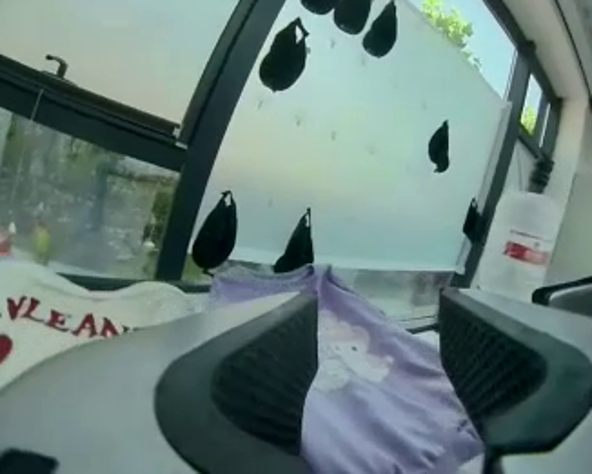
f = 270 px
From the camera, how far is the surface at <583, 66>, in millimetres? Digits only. 1117
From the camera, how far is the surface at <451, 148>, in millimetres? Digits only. 1251
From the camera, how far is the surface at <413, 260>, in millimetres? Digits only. 1440
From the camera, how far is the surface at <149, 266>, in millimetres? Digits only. 909
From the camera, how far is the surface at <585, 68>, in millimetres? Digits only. 1124
